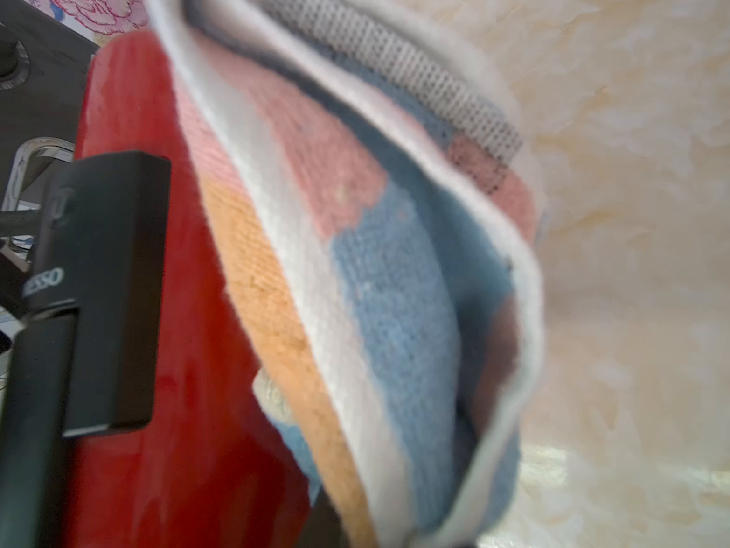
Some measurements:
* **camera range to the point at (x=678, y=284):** 0.16 m
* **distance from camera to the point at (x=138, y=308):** 0.09 m
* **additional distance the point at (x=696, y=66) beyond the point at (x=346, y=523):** 0.10 m
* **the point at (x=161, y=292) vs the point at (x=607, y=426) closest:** the point at (x=161, y=292)
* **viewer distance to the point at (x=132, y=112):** 0.11 m
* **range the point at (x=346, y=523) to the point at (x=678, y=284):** 0.20 m
